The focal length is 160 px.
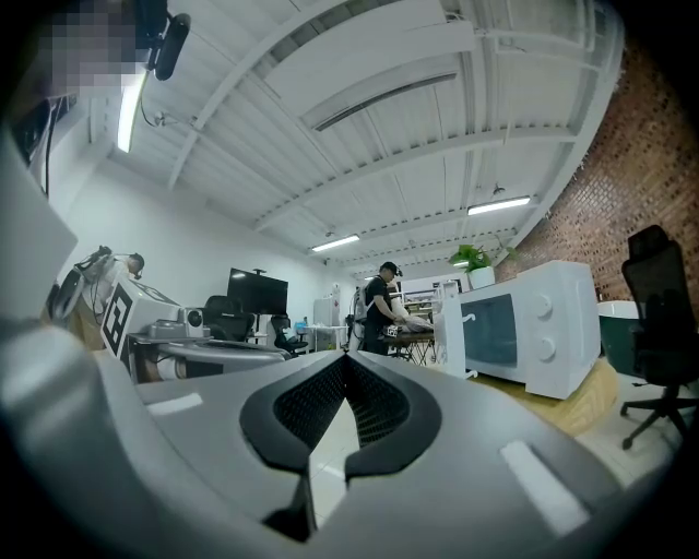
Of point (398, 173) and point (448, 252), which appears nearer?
point (398, 173)

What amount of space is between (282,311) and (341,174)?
2.73m

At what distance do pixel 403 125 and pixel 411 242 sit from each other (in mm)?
3114

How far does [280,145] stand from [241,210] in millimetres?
1699

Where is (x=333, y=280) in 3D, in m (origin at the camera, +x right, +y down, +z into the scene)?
(-0.487, 0.166, 5.020)

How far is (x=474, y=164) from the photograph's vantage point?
5.931 ft

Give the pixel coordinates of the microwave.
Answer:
[534, 329]

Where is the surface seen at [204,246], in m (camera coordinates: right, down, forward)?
(-2.543, -0.500, 2.334)

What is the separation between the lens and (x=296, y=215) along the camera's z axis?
3.07 metres

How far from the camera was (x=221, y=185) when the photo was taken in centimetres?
207.6

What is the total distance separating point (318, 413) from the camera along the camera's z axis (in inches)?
2.99

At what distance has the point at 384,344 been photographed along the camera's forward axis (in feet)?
5.48

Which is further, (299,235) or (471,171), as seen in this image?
(299,235)

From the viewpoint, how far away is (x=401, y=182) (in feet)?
7.69

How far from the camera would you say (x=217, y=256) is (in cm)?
253.2

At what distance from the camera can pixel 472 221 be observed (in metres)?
3.17

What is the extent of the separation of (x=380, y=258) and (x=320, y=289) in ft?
6.61
